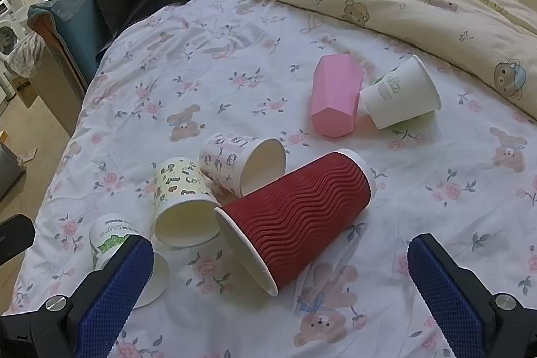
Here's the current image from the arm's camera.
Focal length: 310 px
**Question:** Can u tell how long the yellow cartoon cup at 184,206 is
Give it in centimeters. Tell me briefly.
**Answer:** About 9.0 cm, I think.

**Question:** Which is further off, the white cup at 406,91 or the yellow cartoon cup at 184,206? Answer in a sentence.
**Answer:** It would be the white cup.

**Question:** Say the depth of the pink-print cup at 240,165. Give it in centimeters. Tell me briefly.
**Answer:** Around 28.1 cm.

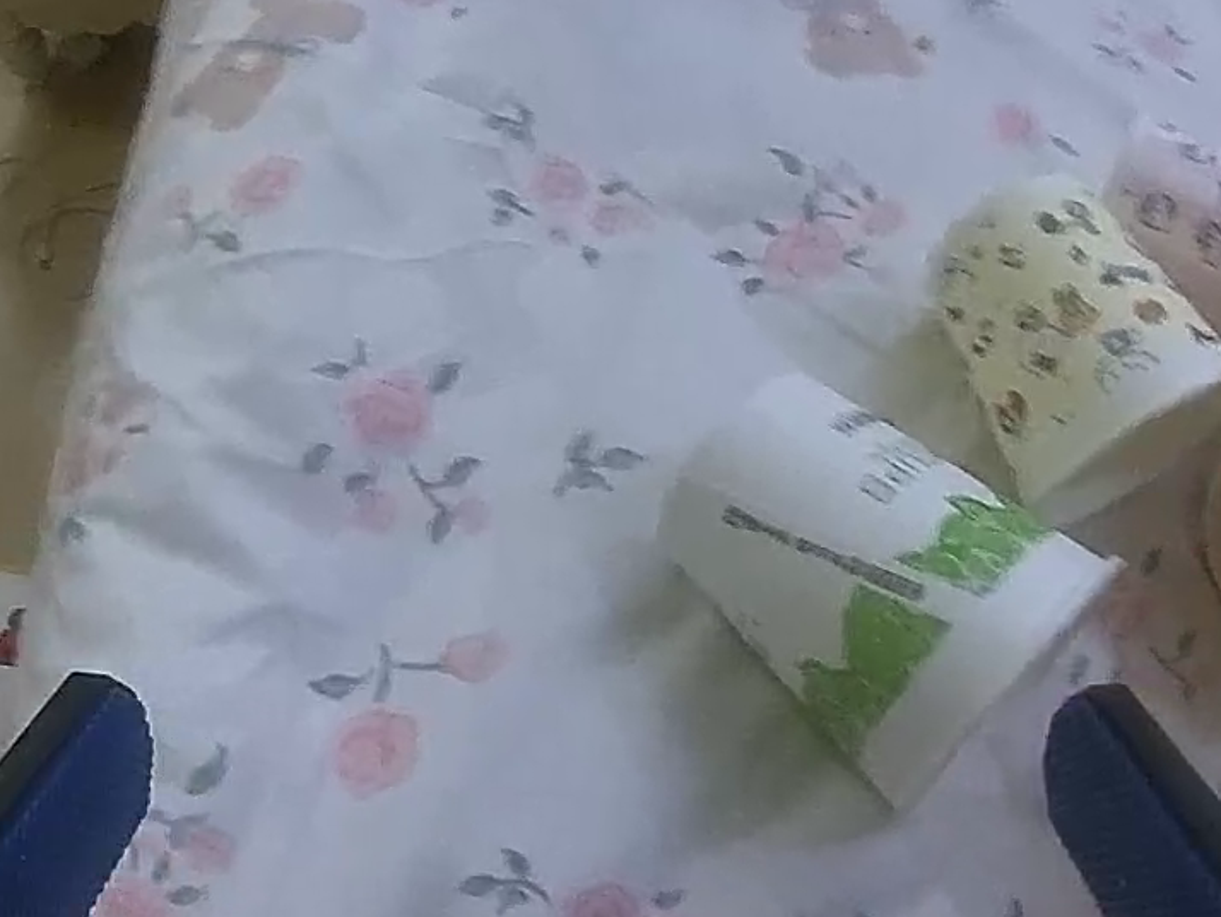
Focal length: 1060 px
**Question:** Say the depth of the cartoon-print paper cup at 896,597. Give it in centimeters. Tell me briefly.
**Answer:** Around 18.6 cm.

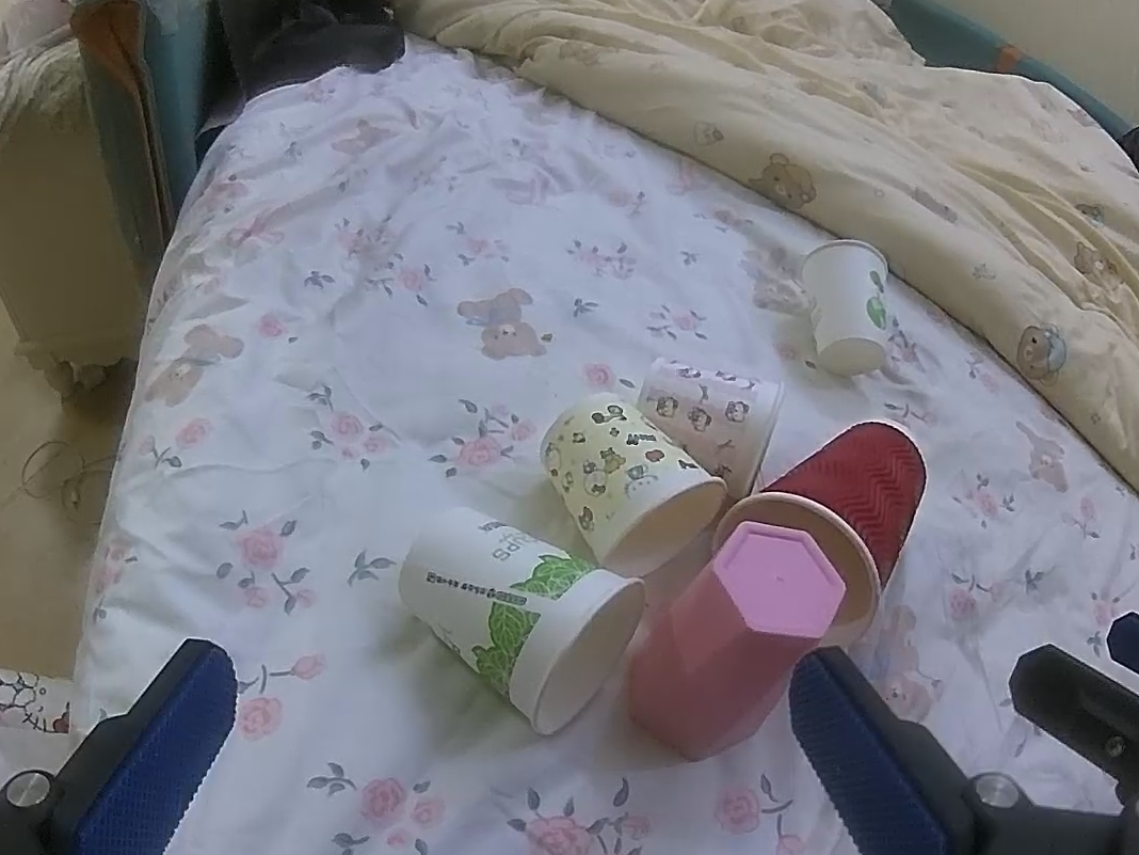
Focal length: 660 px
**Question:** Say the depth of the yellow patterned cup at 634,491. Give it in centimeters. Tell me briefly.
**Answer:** Around 27.4 cm.

